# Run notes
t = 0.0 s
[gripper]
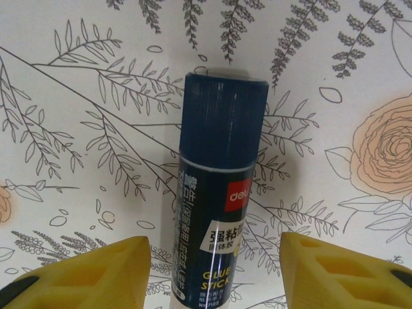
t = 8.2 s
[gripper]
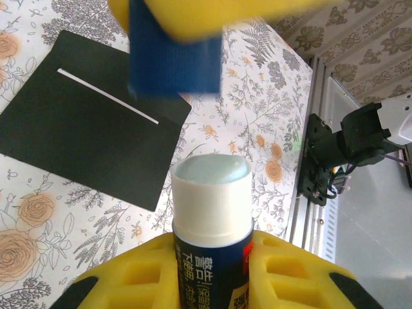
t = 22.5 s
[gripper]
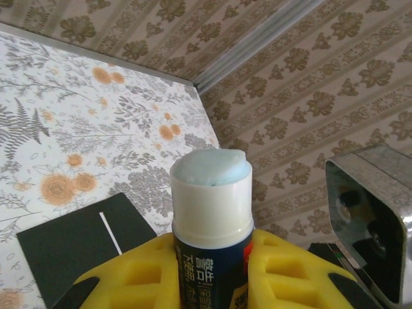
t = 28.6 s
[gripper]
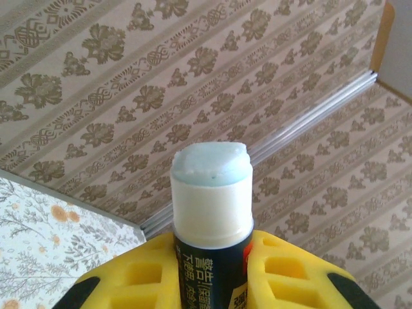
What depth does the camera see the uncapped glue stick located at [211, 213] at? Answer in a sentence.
The camera is separated from the uncapped glue stick located at [211, 213] by 67 millimeters.
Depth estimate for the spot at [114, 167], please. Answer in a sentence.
Relative to the camera, the spot at [114, 167] sits at a depth of 629 millimeters.
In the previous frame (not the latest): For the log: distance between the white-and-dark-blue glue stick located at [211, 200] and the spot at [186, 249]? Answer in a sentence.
The distance from the white-and-dark-blue glue stick located at [211, 200] to the spot at [186, 249] is 18 millimeters.
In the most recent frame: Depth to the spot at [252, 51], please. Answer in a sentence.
The range from the camera to the spot at [252, 51] is 573 millimeters.
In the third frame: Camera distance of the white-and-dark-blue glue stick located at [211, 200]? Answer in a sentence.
From where the picture was taken, the white-and-dark-blue glue stick located at [211, 200] is about 63 millimeters away.
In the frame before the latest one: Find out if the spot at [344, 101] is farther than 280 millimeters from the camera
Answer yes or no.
Yes
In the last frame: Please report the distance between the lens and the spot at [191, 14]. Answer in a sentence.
The camera depth at the spot at [191, 14] is 449 millimeters.
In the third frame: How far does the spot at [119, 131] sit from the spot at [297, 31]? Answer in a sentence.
A string stretched from the spot at [297, 31] to the spot at [119, 131] would measure 547 millimeters.
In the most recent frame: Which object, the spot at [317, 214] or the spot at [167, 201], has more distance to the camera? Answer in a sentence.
Comparing how far the spot at [317, 214] and the spot at [167, 201] are from the camera, the farther is the spot at [167, 201].
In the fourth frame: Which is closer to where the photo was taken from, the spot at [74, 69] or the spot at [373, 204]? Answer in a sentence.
Of the spot at [74, 69] and the spot at [373, 204], the lower depth value goes to the spot at [74, 69].
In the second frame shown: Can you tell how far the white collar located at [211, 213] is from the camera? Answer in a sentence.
The picture puts the white collar located at [211, 213] at a depth of 66 millimeters.
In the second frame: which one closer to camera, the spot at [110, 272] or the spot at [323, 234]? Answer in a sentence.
Checking the spot at [110, 272] against the spot at [323, 234], the one with less depth is the spot at [110, 272].
